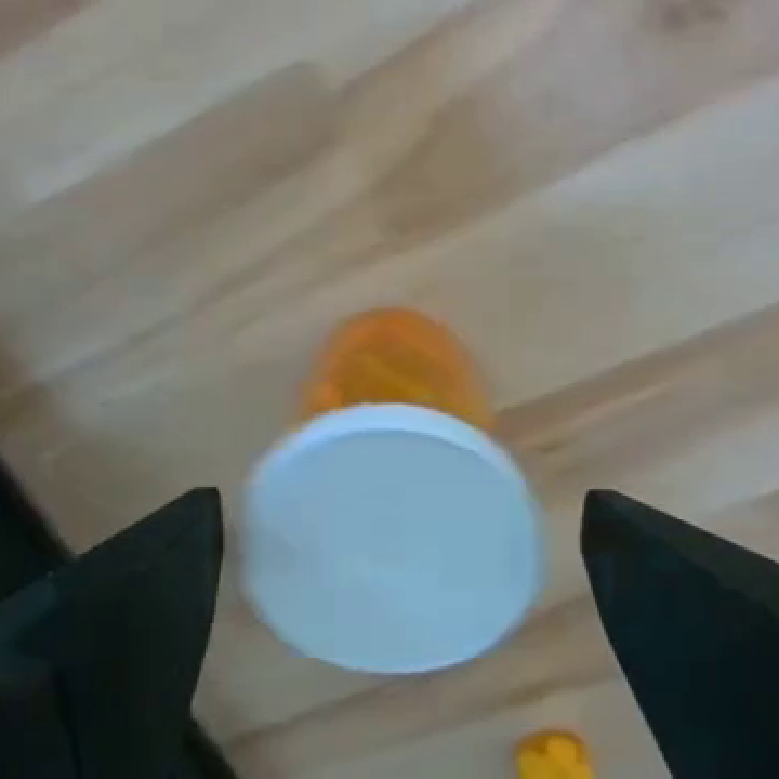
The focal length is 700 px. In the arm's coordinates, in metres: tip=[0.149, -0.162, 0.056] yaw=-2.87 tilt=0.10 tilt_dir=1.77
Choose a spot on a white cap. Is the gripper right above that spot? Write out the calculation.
White cap: at (390, 544)
Where the gripper would land: (406, 518)
Gap right in the image ≈ -0.002 m
Gap up in the image ≈ -0.001 m
Image right, in the arm's axes = (cos(yaw), sin(yaw)) = (cos(-2.87), sin(-2.87)) = (-0.963, -0.268)
Image up, in the arm's axes = (-sin(yaw), cos(yaw)) = (0.268, -0.963)
Move = gap right × image right + gap up × image up = -0.002 × (-0.963, -0.268) + (-0.001) × (0.268, -0.963) = (0.002, 0.001) m
Goal = tip + move = (0.149, -0.162) + (0.002, 0.001) = (0.151, -0.161) m
Length of the move = √(0.002² + 0.001²) = 0.002 m
Lined up (within 0.02 m)? 0.002 < 0.02, so yes
